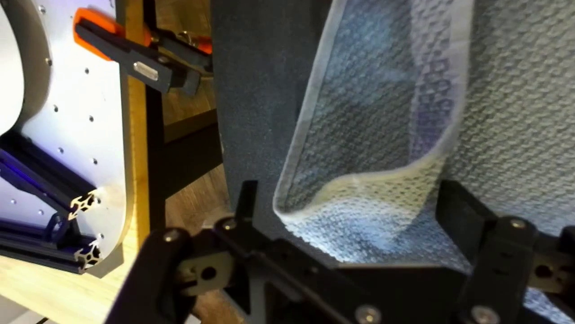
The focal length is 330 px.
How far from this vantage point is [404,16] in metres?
0.155

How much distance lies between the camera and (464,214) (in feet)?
0.449

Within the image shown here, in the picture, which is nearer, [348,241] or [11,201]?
[348,241]

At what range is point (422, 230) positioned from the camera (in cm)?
17.1

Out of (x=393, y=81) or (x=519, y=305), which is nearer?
(x=519, y=305)

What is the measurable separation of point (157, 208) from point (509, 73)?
0.311 meters

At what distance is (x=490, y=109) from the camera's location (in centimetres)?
15.8

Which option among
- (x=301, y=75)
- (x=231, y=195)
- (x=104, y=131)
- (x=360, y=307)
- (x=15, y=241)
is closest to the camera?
(x=360, y=307)

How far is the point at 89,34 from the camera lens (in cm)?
22.6

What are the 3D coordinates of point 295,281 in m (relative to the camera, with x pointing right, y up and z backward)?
(0.001, -0.030, -0.082)

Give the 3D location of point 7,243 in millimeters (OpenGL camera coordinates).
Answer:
(-274, -78, -320)

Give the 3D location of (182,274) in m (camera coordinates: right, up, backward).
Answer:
(-0.033, -0.035, -0.102)

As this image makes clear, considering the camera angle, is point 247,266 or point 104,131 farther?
point 104,131

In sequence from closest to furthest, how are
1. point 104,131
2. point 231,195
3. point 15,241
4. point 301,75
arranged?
point 301,75, point 231,195, point 104,131, point 15,241

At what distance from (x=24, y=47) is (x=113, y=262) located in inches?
8.12

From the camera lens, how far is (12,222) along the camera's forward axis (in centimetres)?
34.3

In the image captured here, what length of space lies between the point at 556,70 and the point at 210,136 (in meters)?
0.412

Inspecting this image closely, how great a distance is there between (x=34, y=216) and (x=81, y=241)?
0.230ft

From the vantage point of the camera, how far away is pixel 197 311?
1471 mm

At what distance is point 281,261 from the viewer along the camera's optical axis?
8.9cm

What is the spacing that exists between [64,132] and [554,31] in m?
0.343

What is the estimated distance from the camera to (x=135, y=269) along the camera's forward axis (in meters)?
0.092

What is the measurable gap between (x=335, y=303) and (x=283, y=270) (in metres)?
0.018
